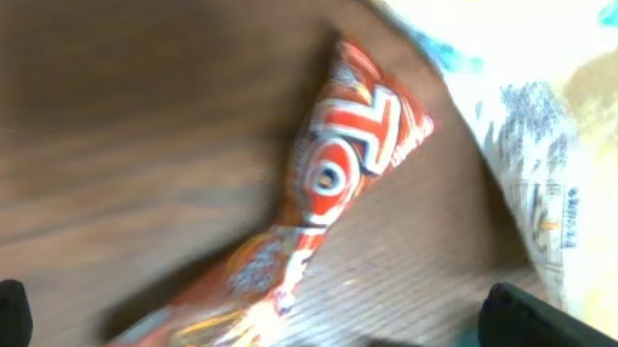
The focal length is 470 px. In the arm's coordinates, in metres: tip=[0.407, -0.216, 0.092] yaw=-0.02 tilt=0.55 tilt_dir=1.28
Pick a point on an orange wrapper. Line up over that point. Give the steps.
Orange wrapper: at (341, 196)
Spot straight below the gripper: (210, 244)
Offset right in the image: about 0.046 m
Offset up in the image: about 0.021 m
Image right, in the arm's axes = (cos(yaw), sin(yaw)) = (cos(-0.02), sin(-0.02)) = (1.000, -0.020)
Image up, in the arm's axes = (-sin(yaw), cos(yaw)) = (0.020, 1.000)
Move = offset right * image right + offset up * image up = 0.046 * (1.000, -0.020) + 0.021 * (0.020, 1.000) = (0.046, 0.020) m
Goal = tip + move = (0.407, -0.216) + (0.046, 0.020) = (0.453, -0.196) m
Distance to move = sqrt(0.046^2 + 0.020^2) = 0.050 m
Lined up already (within 0.02 m)? 0.050 >= 0.02, so no
